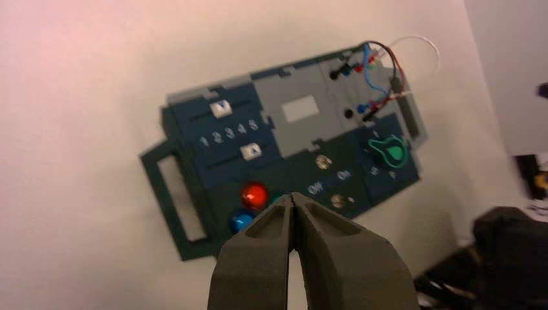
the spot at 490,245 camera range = 435 mm
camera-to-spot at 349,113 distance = 381 mm
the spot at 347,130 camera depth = 380 mm
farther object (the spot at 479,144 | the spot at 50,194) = the spot at 479,144
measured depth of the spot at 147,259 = 330 mm
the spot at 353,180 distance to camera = 374 mm
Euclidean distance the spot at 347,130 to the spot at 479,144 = 421 mm
